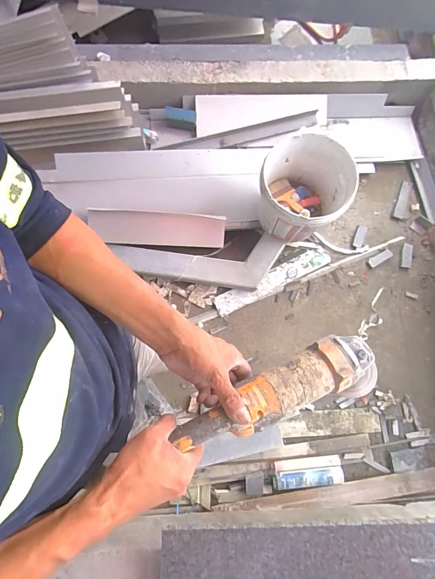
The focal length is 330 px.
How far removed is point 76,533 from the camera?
0.318m

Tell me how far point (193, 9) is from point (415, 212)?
55.80 inches

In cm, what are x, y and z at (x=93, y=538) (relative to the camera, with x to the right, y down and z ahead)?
(-12.1, 24.4, 32.9)

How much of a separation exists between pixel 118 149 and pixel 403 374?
1.525 metres

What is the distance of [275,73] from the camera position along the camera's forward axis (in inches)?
59.76

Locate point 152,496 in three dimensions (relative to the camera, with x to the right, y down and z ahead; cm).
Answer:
(-7.1, 22.5, 36.5)

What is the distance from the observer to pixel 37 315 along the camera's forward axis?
23.1cm

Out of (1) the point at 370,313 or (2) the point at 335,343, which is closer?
(2) the point at 335,343

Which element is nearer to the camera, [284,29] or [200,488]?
[200,488]

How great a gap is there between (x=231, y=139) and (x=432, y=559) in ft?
5.102

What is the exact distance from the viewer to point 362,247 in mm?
1544

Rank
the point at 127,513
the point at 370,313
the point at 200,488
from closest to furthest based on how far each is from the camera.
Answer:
the point at 127,513, the point at 200,488, the point at 370,313

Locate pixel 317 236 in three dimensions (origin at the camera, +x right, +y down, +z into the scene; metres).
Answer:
(0.461, -0.245, 1.542)

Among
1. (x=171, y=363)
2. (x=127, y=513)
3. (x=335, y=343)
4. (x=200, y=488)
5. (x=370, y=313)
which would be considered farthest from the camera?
(x=370, y=313)

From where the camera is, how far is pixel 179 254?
4.572 ft

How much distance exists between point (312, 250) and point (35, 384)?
4.699 feet

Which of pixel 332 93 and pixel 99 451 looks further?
pixel 332 93

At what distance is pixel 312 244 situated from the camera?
1535 millimetres

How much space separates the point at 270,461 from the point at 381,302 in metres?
0.817

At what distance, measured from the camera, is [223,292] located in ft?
4.769

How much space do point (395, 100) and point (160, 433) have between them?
1.892 m

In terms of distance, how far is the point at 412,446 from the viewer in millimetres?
1328

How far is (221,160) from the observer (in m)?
1.465
